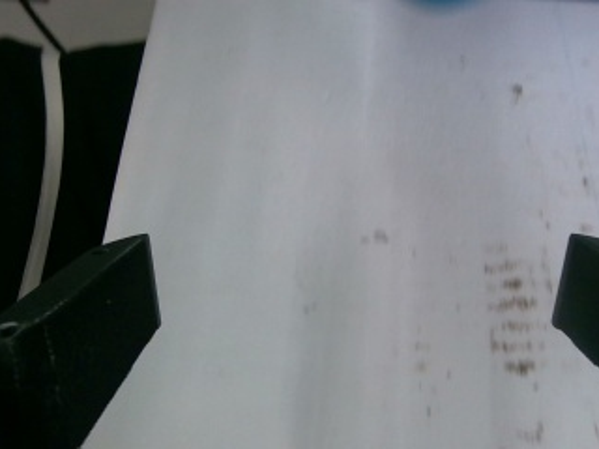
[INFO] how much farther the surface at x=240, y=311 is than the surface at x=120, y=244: 6 in
